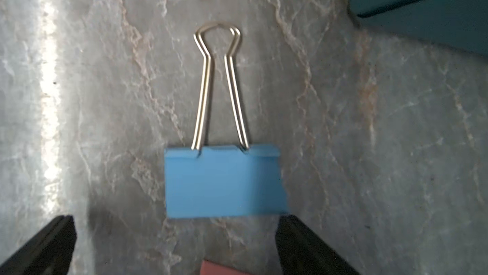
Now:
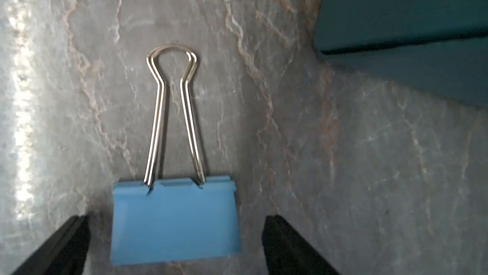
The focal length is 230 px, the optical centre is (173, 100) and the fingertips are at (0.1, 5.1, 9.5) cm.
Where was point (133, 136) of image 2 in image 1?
[180, 101]
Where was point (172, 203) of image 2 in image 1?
[219, 166]
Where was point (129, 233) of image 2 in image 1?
[179, 192]
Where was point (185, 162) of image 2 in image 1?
[228, 126]
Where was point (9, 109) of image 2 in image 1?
[72, 78]
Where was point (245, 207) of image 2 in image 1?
[286, 170]
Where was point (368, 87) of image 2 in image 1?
[406, 52]
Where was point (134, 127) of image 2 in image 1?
[181, 93]
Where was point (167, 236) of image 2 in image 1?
[216, 192]
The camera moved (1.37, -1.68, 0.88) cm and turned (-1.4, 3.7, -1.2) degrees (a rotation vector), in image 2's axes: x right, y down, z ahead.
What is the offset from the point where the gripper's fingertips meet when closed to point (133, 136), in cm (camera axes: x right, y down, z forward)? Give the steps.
Same point in image 1: (180, 101)
Lens distortion: small, but non-square pixels can throw off triangulation
Depth ≈ 10.1 cm
Right of the camera = (x - centre x) * depth / focal length = (133 - 173) * 10.1 / 230 = -1.8 cm
Down from the camera = (y - centre y) * depth / focal length = (136 - 100) * 10.1 / 230 = 1.6 cm
Offset = (right, down, depth) - fingertips = (-1.8, 1.6, 10.1) - (0.1, 5.1, 9.5) = (-1.9, -3.5, 0.6) cm
If I closed now, would that point be between the fingertips? no
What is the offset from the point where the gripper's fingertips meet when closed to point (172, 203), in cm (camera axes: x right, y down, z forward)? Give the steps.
Same point in image 1: (219, 166)
Lens distortion: small
Without the rotation = (219, 166) rotated by (1.4, -3.7, 1.2) degrees = (202, 160)
Disparity in y = 160 - 203 = -43 px
Pixels from centre = 160 - 100 = 60 px
Depth = (focal length * move down - pixels from centre * move ahead) / disparity = (230 * (-1.68) - 60 * 0.88) / (-43) = (-386.4 - 52.8) / (-43) = -439.2 / (-43) = 10.2 cm
Right of the camera ≈ 0.0 cm
Down from the camera ≈ 4.3 cm
Offset = (right, down, depth) - fingertips = (0.0, 4.3, 10.2) - (0.1, 5.1, 9.5) = (-0.1, -0.8, 0.7) cm
If I closed now, would that point be between the fingertips? maybe
